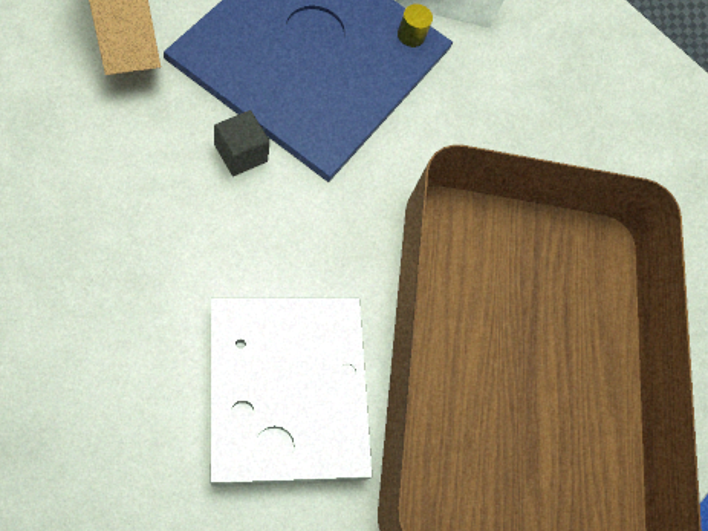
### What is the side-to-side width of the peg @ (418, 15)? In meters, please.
0.027

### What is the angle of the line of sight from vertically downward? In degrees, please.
25

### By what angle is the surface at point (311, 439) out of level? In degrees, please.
0

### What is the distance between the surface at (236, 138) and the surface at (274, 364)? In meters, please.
0.186

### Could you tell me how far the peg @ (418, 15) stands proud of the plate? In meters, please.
0.025

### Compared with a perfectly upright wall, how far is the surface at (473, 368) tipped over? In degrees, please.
90

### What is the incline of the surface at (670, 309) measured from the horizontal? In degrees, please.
90

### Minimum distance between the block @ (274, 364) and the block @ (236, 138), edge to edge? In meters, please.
0.115

